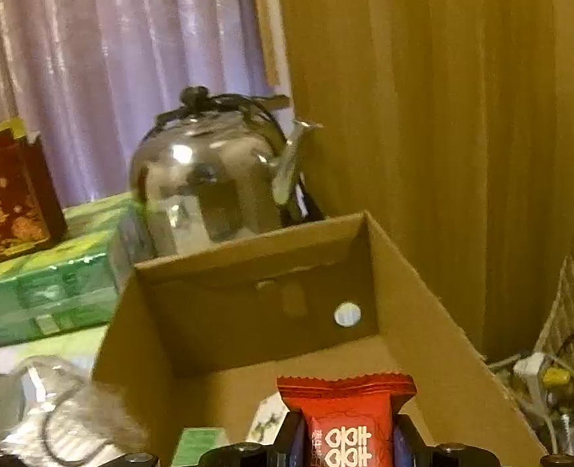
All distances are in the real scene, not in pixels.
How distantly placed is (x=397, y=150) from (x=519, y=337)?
48.1 cm

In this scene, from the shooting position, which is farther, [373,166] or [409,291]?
[373,166]

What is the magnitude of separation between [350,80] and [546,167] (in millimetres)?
378

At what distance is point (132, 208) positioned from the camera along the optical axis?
0.725m

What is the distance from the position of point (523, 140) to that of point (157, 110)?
112.5 centimetres

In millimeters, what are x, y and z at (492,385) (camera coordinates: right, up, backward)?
(95, -69, -209)

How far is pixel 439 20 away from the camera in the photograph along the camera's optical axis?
2.248 ft

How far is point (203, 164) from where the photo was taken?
24.13 inches

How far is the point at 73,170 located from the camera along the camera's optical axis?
1.562 metres

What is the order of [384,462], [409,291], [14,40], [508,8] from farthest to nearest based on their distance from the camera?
[14,40] → [508,8] → [409,291] → [384,462]

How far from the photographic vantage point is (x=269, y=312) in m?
0.449

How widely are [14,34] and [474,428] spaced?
1.683 m

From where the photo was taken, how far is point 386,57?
70.4 centimetres

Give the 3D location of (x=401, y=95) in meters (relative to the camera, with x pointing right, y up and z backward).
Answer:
(0.169, 0.213, -0.727)

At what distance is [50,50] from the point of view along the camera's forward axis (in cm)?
141.3

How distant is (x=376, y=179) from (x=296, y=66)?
217 millimetres

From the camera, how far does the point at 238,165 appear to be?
0.611m

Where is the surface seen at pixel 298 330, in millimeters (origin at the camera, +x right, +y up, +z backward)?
(10, -90, -460)

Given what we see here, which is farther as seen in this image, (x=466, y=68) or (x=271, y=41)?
(x=271, y=41)

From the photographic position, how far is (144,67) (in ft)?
4.820

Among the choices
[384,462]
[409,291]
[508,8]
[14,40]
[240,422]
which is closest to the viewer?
[384,462]

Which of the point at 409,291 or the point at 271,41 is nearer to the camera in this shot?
the point at 409,291

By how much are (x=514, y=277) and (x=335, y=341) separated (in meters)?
0.548
